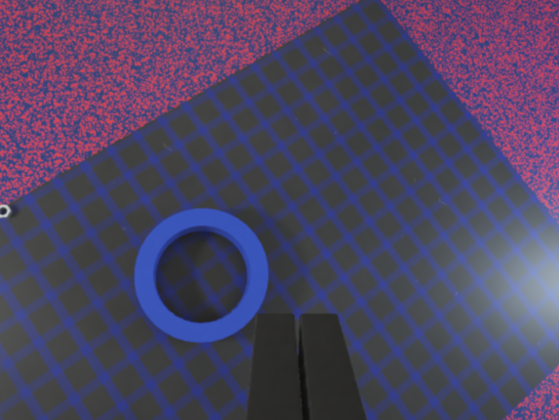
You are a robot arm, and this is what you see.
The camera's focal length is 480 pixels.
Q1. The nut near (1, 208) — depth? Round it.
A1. 38 centimeters

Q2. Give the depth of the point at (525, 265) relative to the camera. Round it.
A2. 45 centimeters

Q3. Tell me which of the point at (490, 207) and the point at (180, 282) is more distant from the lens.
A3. the point at (490, 207)

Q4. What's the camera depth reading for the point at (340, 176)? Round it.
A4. 44 centimeters

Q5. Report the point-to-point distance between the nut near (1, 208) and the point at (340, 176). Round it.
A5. 29 centimeters

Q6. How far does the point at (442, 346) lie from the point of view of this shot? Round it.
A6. 42 centimeters

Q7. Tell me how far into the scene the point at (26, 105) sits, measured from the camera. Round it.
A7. 40 centimeters

